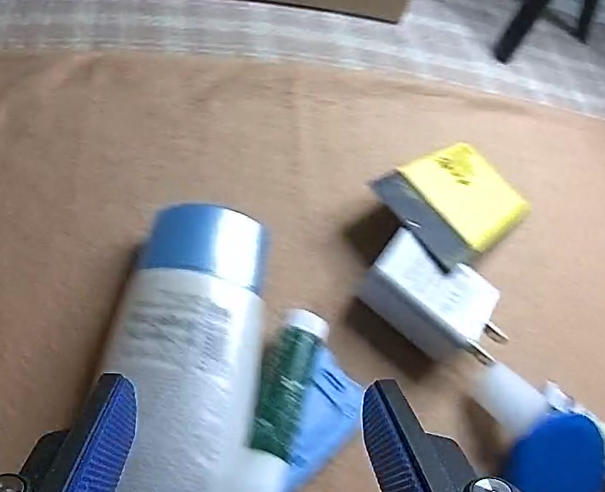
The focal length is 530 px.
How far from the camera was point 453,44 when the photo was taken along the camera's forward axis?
326mm

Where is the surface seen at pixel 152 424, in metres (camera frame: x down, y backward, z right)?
(0.050, -0.136, -0.041)

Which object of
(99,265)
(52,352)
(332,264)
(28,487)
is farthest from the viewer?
(332,264)

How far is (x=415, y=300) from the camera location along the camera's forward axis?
0.193 metres

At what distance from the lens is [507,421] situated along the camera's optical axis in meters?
0.191

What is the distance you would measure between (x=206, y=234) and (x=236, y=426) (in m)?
0.064

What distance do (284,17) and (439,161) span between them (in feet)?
0.416

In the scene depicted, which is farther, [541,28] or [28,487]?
[541,28]

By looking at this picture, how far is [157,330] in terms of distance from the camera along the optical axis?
15.2cm

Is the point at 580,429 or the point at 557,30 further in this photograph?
the point at 557,30

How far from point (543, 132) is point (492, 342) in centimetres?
15.6

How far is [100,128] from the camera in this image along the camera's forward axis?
0.214 metres

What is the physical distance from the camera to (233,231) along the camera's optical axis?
0.583ft

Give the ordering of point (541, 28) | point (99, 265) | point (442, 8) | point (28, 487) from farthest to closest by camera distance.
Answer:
point (541, 28)
point (442, 8)
point (99, 265)
point (28, 487)

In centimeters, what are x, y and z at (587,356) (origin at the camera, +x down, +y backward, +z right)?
(5.5, -23.4, 14.4)

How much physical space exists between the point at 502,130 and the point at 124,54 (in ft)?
0.703

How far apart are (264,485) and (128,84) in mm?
184

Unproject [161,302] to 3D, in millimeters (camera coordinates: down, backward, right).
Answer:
(17, -157, -43)

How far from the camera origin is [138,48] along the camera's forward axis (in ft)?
0.807

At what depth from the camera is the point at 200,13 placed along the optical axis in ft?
0.889

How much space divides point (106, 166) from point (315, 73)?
121mm

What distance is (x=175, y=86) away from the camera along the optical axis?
23.6 cm

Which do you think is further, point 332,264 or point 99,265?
point 332,264
